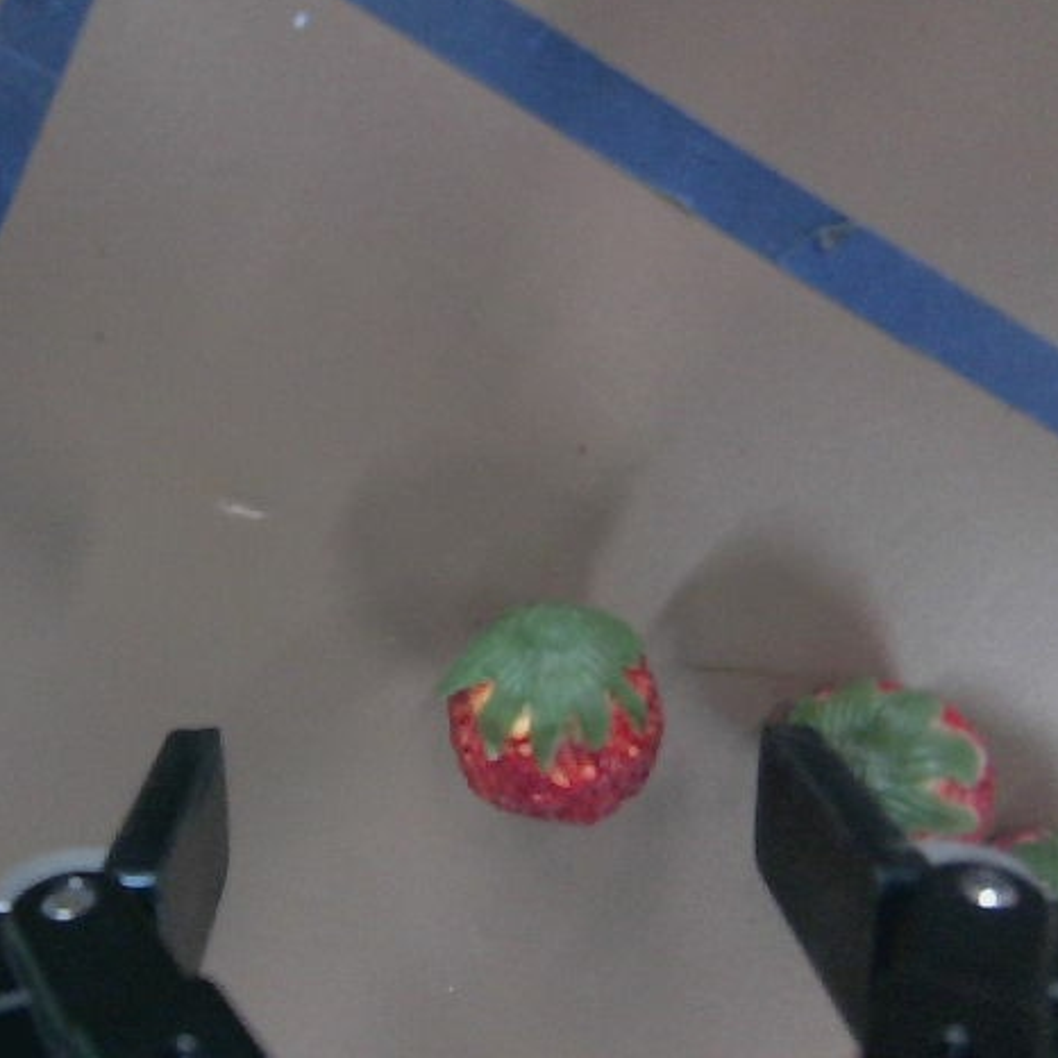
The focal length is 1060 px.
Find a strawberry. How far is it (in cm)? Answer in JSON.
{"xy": [555, 707], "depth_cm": 14.6}
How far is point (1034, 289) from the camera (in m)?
0.142
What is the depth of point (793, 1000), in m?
0.202
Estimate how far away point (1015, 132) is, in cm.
13.3
